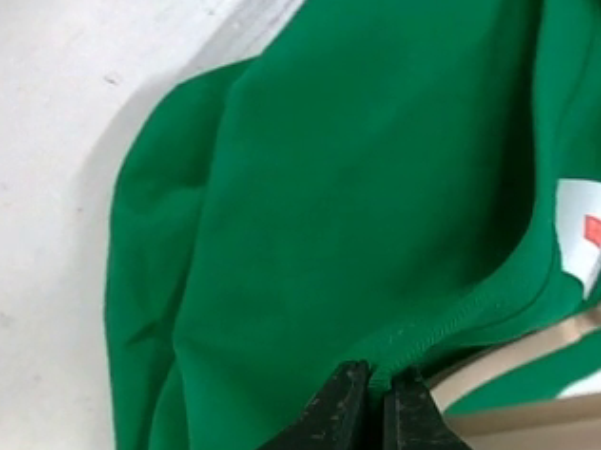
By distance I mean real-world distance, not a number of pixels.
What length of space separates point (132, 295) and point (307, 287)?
6.3cm

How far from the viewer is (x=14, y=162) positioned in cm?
26.2

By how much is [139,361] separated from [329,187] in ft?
0.299

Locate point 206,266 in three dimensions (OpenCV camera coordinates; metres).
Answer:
(-0.027, 0.013, 0.224)

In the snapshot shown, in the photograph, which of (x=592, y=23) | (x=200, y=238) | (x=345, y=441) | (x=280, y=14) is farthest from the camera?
(x=280, y=14)

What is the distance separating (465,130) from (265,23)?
0.081 metres

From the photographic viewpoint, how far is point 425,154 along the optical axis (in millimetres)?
215

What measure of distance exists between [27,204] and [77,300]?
0.117 feet

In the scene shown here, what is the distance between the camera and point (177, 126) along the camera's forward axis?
234mm

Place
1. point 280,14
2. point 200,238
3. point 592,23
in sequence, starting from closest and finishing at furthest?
point 592,23
point 200,238
point 280,14

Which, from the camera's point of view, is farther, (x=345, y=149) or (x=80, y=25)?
(x=80, y=25)

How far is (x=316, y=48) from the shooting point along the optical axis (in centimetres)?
21.3

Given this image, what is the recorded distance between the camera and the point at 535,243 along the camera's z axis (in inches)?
6.81

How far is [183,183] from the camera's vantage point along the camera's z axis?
23.7 cm

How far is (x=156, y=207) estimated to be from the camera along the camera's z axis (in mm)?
238

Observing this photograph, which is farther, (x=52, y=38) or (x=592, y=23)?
(x=52, y=38)

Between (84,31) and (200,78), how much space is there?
4.7 centimetres

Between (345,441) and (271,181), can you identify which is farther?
(271,181)

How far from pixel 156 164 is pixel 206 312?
4.8 centimetres

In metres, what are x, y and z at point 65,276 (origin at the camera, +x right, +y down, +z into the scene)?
(-0.079, 0.018, 0.265)

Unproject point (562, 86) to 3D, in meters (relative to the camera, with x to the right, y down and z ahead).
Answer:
(0.069, -0.037, 0.193)

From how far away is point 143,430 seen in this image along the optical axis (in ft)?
0.848

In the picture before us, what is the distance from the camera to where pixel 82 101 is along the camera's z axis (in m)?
0.260
